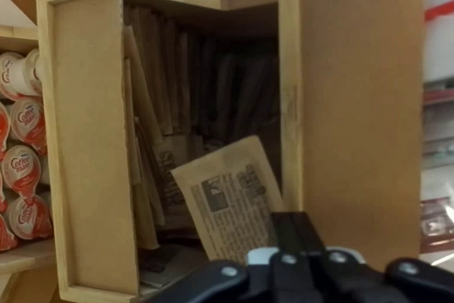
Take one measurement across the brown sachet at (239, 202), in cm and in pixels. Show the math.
True span ~ 4.0 cm
Edges: (193, 222), (277, 186)
Span in the image = sqrt((277 - 193)**2 + (222 - 186)**2) = 91 px
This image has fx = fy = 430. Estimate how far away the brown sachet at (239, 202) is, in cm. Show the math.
Depth = focal length * true span / span in the image = 430 * 4.0 / 91 = 18.9 cm
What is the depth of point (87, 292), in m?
0.23
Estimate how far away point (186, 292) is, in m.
0.11
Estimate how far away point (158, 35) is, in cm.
23.2
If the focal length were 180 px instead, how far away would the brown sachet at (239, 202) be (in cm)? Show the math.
Depth = focal length * true span / span in the image = 180 * 4.0 / 91 = 7.9 cm
